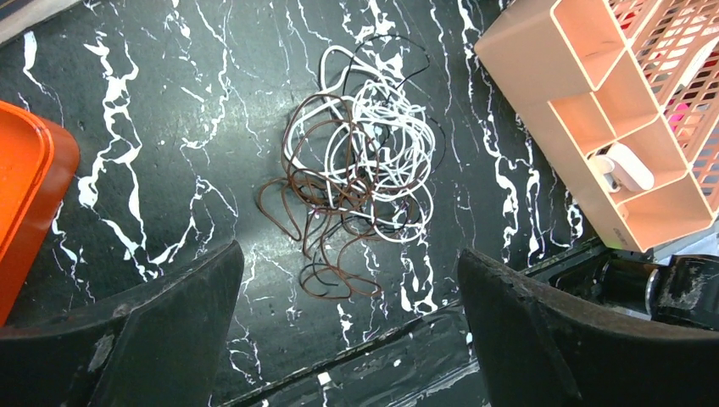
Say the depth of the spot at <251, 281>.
approx. 0.293m

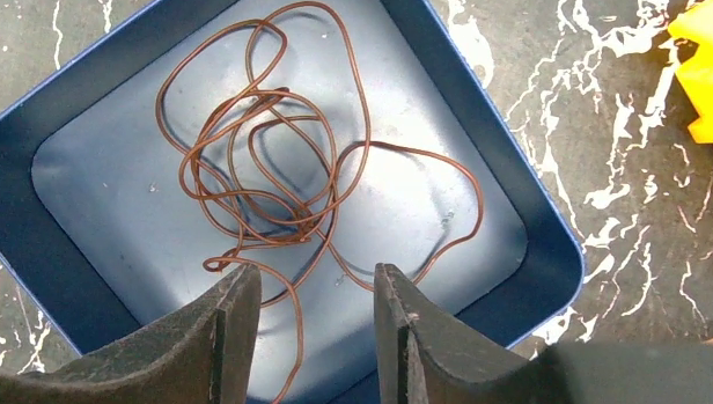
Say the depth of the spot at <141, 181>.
approx. 0.233m

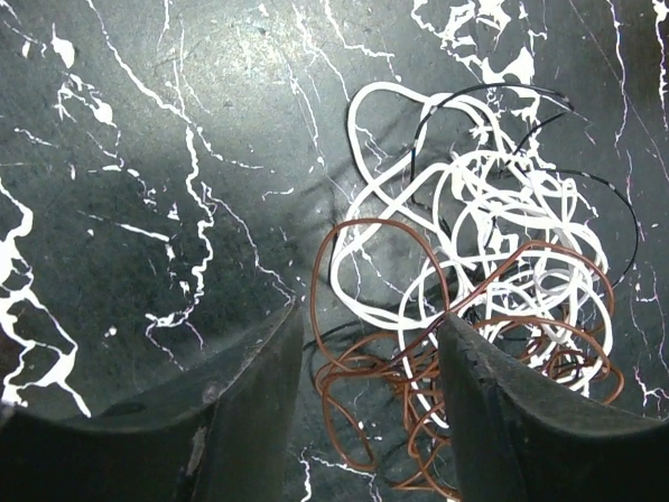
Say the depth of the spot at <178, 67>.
approx. 0.182m

